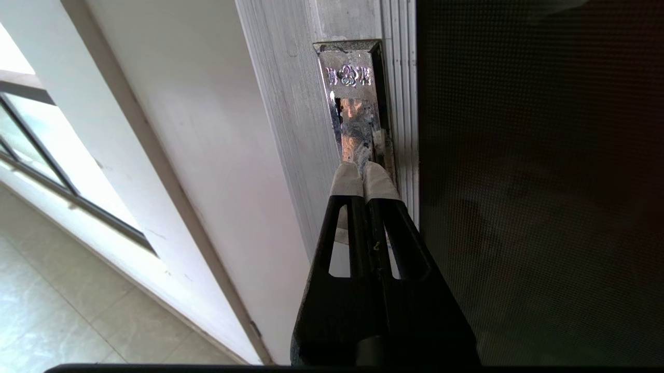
What's the range from the camera to pixel (18, 80), in cm? Return JSON. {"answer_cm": 120.8}
Where along the depth axis is pixel (211, 127), counting from the camera, in cm? Return JSON. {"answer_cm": 57.9}
Tell me the distance from the camera to pixel (227, 255). (in cm) Return JSON. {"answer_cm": 90.3}
